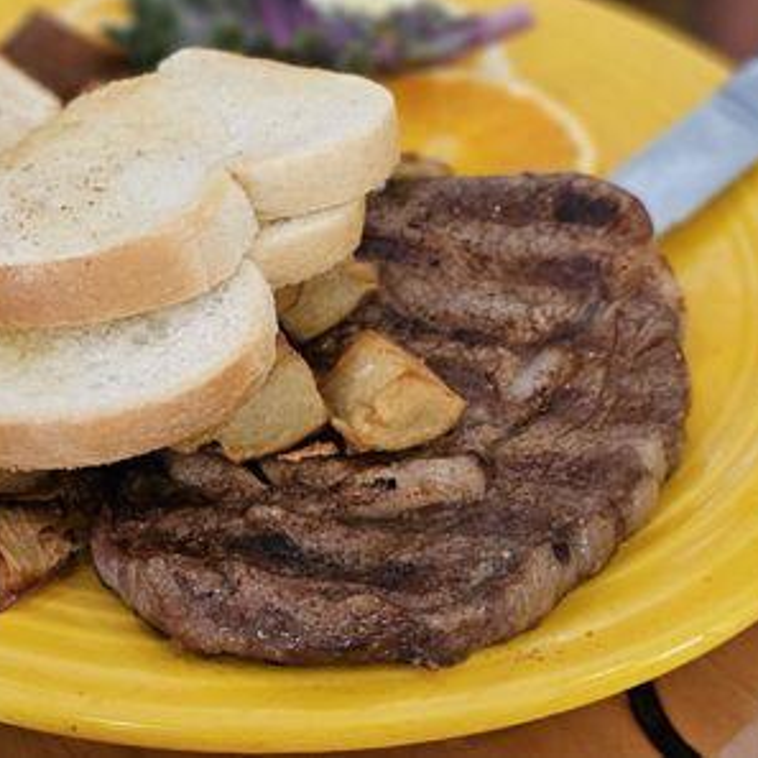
estimated depth of the white bread slice seen at (136, 195)	44.8 centimeters
